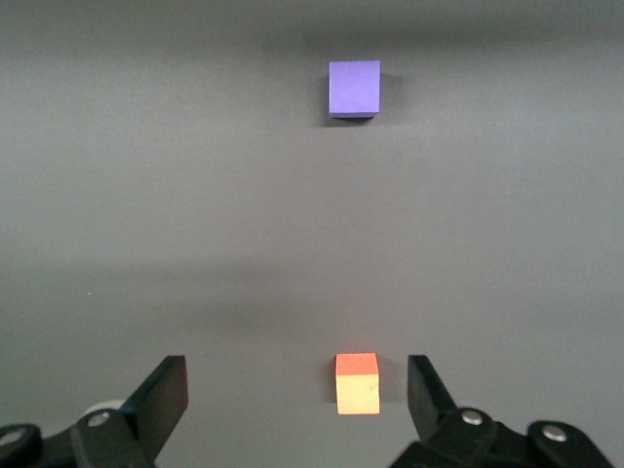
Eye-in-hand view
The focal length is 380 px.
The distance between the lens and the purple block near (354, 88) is 18 inches.
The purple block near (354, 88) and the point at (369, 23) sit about 4 inches from each other.
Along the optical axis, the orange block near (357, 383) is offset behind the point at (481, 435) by 18 inches.
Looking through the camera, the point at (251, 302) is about 23 inches away.
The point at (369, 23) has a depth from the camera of 20 inches.
